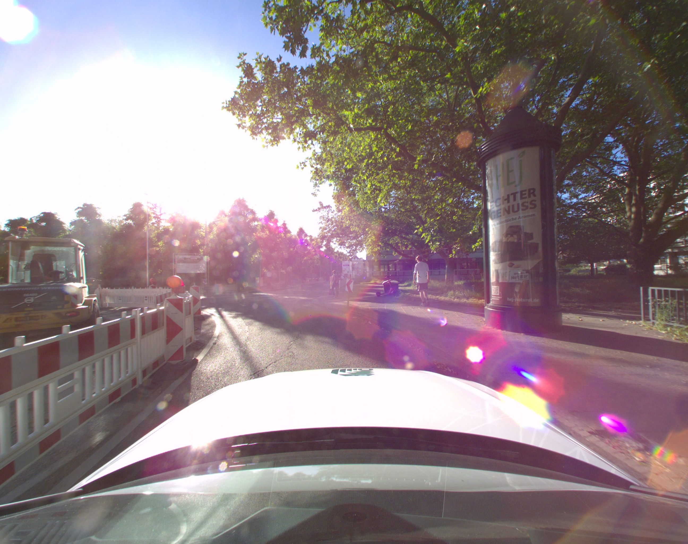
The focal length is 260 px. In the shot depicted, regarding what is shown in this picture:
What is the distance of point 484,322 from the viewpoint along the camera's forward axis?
6529 mm

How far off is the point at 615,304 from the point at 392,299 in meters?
8.33

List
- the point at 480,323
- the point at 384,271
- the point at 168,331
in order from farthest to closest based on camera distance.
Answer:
the point at 384,271 → the point at 480,323 → the point at 168,331

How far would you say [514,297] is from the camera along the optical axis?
224 inches

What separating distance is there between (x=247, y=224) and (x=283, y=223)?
558 inches

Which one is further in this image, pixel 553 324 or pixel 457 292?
pixel 457 292

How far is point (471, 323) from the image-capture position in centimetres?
657

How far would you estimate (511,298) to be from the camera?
574 centimetres

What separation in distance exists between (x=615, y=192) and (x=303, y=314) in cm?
2647

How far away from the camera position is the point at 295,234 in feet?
154

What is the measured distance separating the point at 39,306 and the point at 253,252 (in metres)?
20.5

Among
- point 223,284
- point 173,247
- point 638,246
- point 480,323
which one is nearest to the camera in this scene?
point 480,323

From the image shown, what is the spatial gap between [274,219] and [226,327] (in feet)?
92.4

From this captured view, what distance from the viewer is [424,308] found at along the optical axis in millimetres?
9167

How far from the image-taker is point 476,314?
26.2ft

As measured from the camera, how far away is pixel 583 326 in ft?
19.7

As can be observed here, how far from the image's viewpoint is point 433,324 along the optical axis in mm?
6589

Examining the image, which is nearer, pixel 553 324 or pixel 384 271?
pixel 553 324

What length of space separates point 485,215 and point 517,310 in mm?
2339

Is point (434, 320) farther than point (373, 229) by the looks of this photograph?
No

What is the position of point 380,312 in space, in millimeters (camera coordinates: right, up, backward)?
(1070, -1401, -8741)

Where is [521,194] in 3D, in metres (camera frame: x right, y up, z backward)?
(3.77, 1.64, -5.61)

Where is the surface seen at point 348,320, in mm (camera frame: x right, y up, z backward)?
(-5, -1548, -8077)
